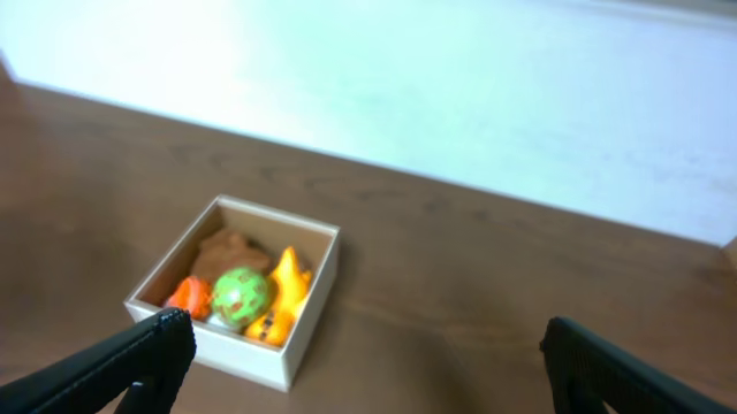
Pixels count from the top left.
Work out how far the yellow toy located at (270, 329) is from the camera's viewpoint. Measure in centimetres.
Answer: 42.7
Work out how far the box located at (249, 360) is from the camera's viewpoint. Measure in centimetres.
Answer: 40.8
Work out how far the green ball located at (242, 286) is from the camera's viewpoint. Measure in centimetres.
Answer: 41.5
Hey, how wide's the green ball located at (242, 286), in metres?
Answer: 0.062
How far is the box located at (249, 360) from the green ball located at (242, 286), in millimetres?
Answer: 80
